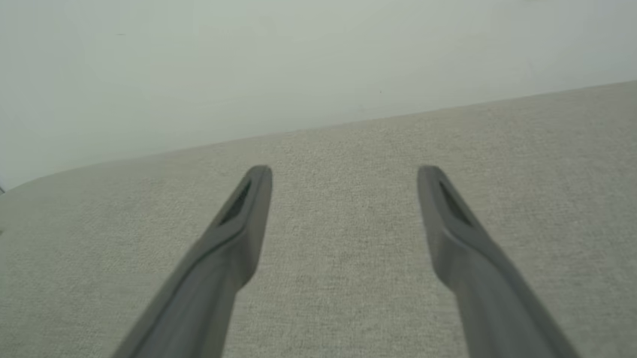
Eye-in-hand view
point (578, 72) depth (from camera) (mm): 510
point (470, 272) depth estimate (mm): 76
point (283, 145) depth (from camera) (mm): 463
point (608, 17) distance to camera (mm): 458
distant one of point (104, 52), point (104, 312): point (104, 52)
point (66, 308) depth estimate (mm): 329
